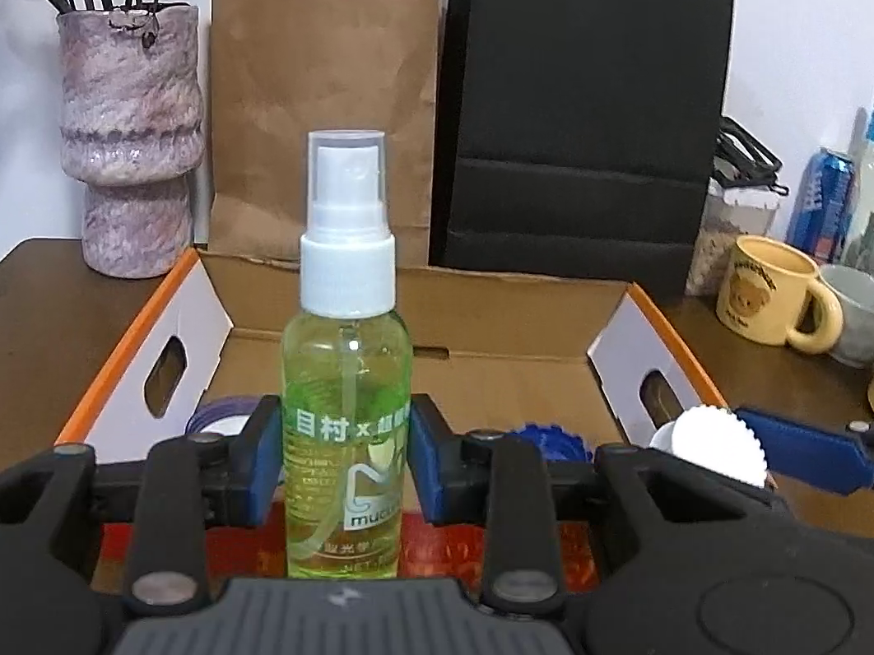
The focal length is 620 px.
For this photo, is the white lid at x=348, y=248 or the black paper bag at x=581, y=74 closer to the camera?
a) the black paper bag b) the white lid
b) the white lid
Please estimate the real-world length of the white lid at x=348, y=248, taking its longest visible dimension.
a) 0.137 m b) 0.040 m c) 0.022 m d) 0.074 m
b) 0.040 m
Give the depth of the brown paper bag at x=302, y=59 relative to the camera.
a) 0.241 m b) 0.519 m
b) 0.519 m
